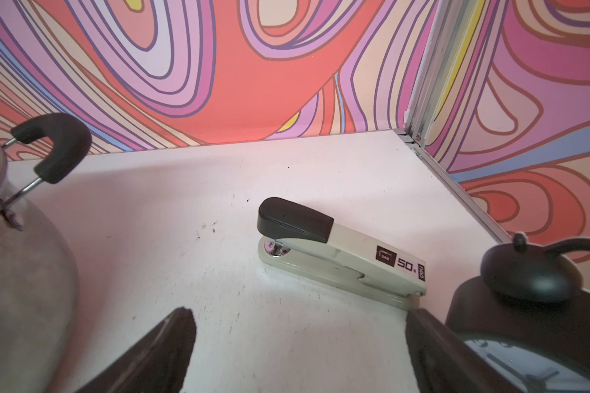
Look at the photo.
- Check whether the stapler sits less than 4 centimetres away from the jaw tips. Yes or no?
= No
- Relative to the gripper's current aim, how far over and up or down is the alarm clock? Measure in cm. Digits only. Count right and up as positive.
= 10.8, -1.2
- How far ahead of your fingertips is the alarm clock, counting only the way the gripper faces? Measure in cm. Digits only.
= 0.8
